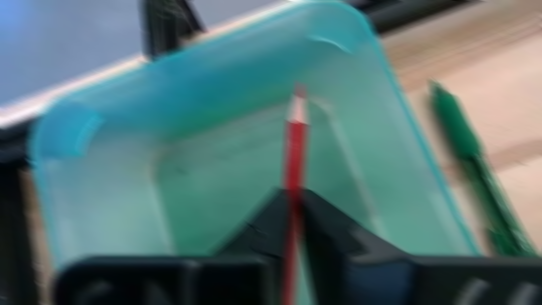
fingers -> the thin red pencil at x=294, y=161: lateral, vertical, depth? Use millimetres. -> 2 millimetres left, 19 millimetres up, 5 millimetres back
